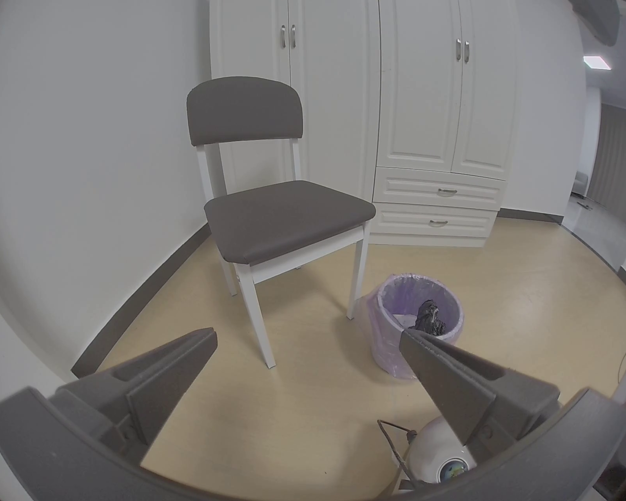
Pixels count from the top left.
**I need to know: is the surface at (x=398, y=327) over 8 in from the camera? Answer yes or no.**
Yes

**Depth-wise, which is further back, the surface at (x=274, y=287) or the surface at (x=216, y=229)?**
The surface at (x=274, y=287)

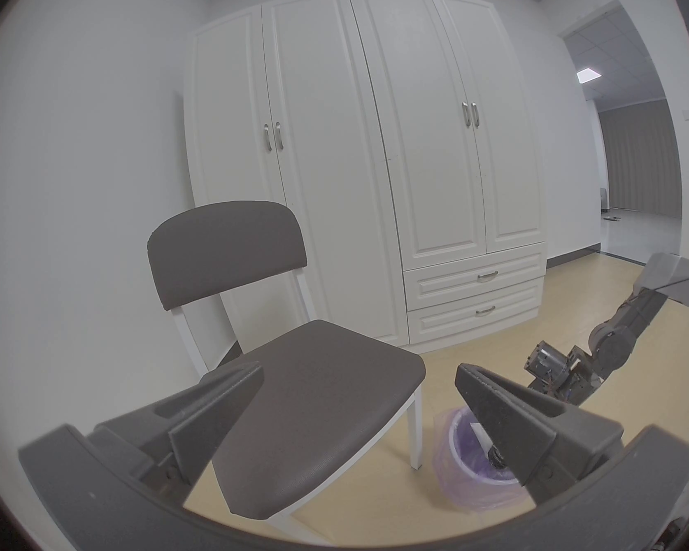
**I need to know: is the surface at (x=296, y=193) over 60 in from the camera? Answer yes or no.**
No

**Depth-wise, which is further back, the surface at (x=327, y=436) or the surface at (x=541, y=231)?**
The surface at (x=541, y=231)

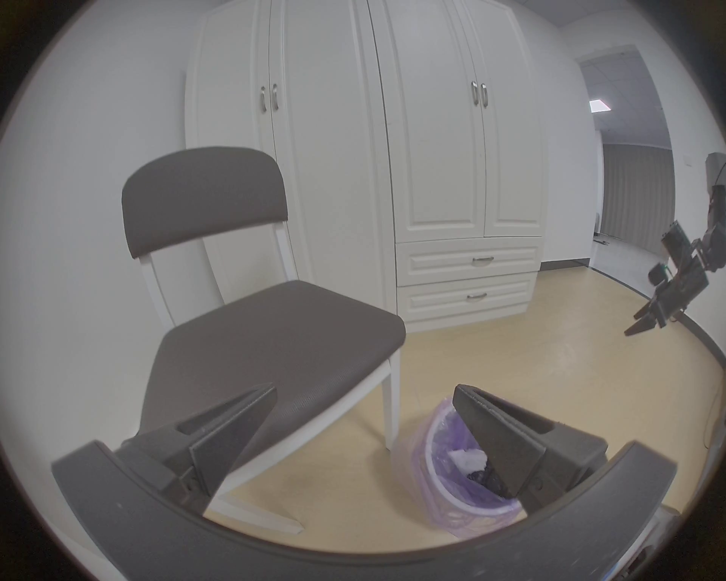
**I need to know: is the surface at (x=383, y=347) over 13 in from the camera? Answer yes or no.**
No

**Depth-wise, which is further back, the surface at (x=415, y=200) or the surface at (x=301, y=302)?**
The surface at (x=415, y=200)

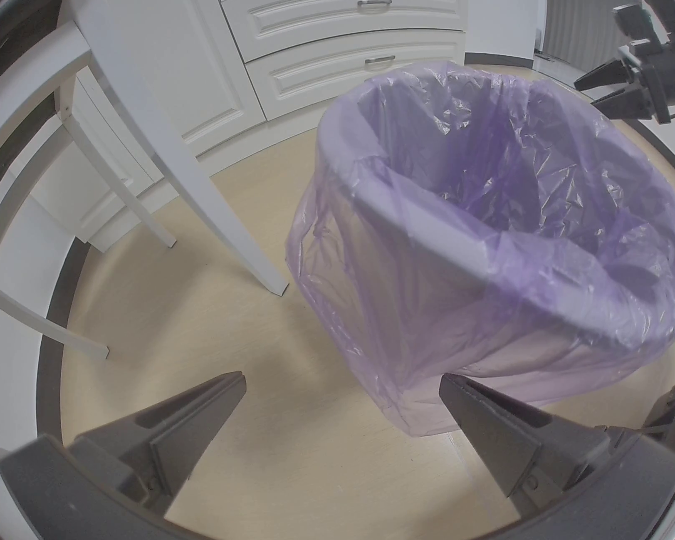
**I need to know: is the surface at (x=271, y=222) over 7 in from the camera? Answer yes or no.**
Yes

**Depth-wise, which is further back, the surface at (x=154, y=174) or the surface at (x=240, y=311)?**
The surface at (x=154, y=174)

